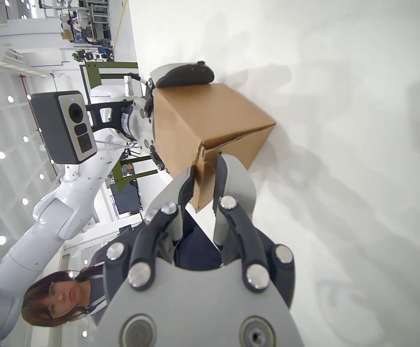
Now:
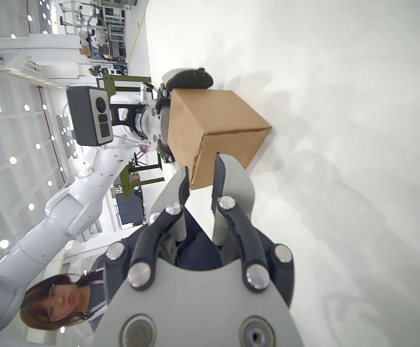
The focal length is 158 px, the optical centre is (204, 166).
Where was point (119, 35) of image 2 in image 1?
[103, 16]
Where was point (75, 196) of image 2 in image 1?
[62, 200]
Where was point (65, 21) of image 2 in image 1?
[44, 4]
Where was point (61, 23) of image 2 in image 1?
[40, 6]
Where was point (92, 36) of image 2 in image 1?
[73, 19]
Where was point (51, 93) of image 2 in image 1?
[34, 82]
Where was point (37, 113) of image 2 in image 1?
[22, 104]
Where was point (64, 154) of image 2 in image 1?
hidden
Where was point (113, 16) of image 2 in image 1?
out of view
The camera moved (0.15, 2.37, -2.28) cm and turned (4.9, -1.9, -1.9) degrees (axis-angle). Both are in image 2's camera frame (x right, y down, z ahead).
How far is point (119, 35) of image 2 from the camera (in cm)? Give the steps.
In image 1: (103, 16)
Lens distortion: too large to triangulate
Depth ≈ 411.8 cm
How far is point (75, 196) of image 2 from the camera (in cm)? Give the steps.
In image 1: (62, 200)
Lens distortion: too large to triangulate
Depth ≈ 36.9 cm
